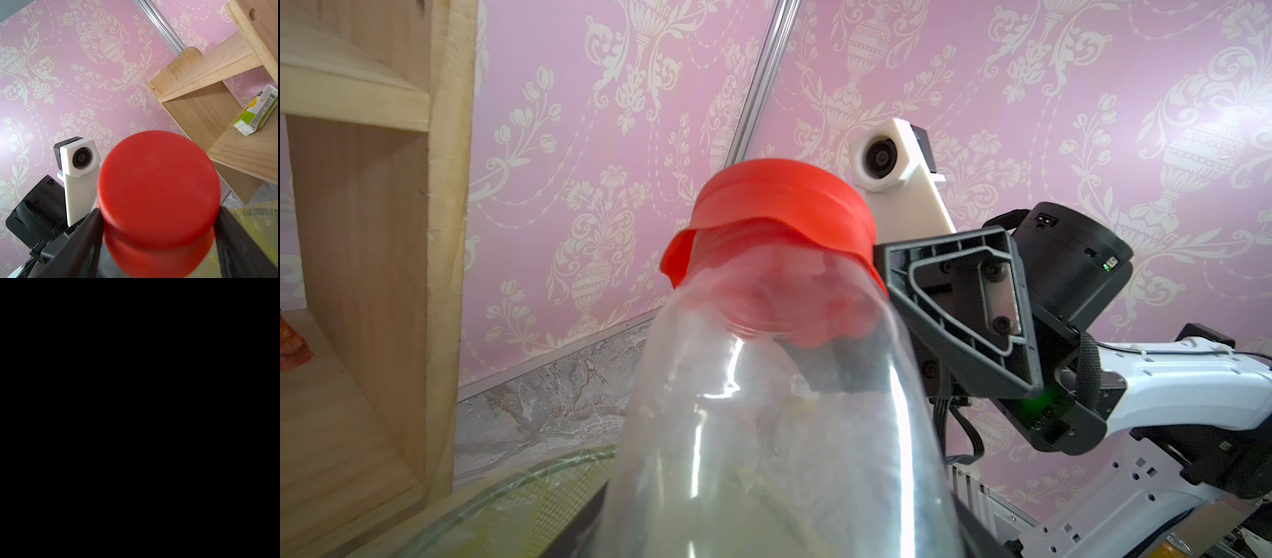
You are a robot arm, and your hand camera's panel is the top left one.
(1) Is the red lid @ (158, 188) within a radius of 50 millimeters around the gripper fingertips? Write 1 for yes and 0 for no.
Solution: 1
